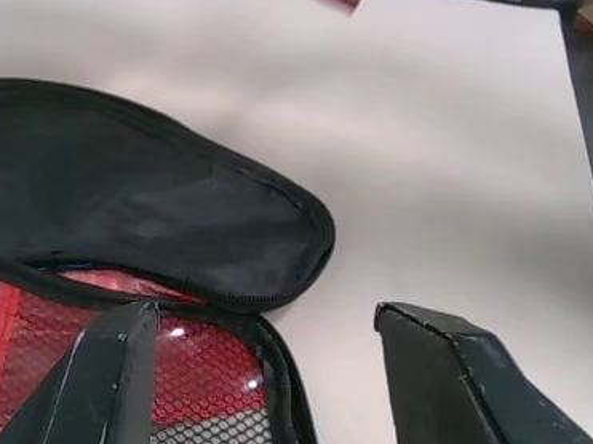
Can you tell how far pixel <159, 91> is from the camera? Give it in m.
0.455 m.
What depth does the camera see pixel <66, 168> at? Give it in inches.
13.4 in.
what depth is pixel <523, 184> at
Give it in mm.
408 mm.
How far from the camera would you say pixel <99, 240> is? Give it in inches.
11.6 in.
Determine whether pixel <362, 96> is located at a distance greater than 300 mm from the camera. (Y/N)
Y.
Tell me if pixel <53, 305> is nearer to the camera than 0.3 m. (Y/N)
Y.
